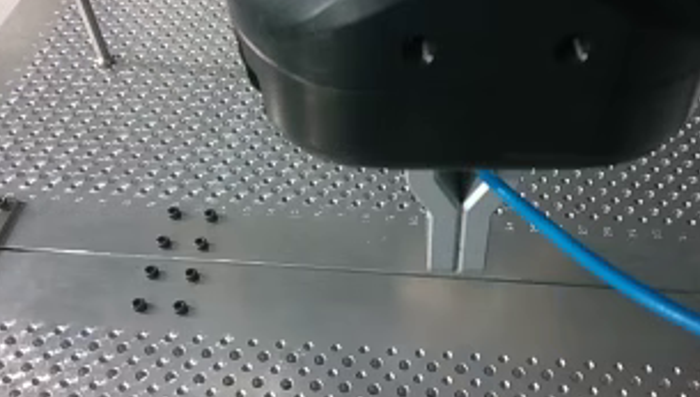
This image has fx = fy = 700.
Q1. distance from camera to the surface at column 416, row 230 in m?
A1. It's 0.568 metres away.

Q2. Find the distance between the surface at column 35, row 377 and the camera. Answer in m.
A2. Roughly 0.494 metres from the viewpoint.

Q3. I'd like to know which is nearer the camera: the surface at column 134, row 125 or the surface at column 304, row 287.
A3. The surface at column 304, row 287 is closer.

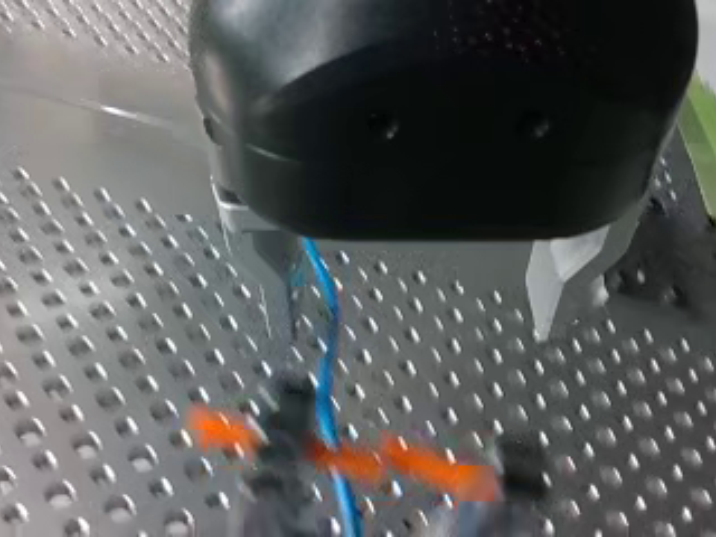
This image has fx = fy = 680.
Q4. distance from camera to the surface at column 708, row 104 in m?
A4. It's 0.561 metres away.

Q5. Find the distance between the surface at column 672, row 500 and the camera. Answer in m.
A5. Roughly 0.273 metres from the viewpoint.

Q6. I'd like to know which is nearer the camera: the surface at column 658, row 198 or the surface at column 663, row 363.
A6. The surface at column 663, row 363 is closer.

